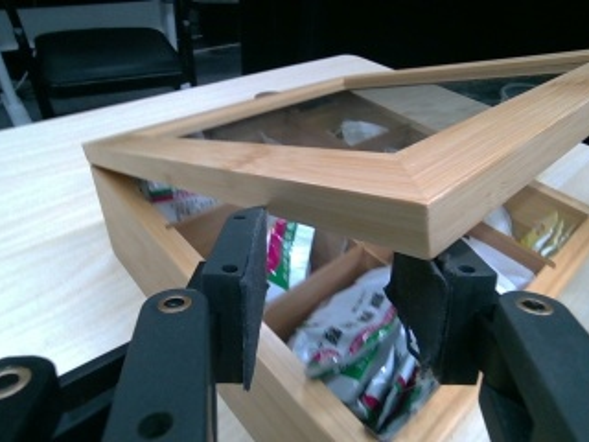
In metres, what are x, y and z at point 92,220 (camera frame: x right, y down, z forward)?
(-0.157, -0.001, 0.312)

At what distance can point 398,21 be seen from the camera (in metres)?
1.210

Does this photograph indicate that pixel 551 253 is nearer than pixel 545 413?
No

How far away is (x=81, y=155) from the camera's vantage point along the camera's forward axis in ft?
1.256

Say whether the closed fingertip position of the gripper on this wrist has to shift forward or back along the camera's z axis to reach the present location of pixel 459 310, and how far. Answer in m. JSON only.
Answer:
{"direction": "back", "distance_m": 0.040}

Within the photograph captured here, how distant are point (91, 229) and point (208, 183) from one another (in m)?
0.204

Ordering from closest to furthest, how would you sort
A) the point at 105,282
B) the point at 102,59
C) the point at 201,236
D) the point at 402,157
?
the point at 402,157 → the point at 201,236 → the point at 105,282 → the point at 102,59

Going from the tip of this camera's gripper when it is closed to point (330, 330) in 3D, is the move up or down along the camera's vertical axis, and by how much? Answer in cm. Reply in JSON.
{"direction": "down", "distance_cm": 3.6}

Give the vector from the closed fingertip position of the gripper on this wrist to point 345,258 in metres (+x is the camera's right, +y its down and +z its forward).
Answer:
(0.014, 0.011, 0.082)

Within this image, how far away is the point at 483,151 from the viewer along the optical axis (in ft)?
0.298

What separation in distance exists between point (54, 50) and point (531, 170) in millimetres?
1393

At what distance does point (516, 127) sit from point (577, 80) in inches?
3.90

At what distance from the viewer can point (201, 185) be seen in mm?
151

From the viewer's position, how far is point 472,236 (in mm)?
226

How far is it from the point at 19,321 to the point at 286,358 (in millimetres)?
183

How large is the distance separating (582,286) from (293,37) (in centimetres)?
154.5

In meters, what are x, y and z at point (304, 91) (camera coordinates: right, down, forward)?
(0.008, -0.107, 0.330)

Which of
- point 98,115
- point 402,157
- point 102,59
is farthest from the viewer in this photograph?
point 102,59

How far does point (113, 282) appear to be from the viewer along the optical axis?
0.266 meters

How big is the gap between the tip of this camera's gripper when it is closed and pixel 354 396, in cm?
6.5

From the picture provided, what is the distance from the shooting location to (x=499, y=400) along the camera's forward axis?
6.7 cm

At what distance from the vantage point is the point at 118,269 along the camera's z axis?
0.904ft

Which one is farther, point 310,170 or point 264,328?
point 264,328

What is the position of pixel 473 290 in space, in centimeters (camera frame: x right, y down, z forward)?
(3.3, 1.3, 7.2)

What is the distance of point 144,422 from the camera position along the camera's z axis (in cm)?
4.7

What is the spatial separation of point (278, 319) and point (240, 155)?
0.247 feet

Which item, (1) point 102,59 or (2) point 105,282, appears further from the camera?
(1) point 102,59
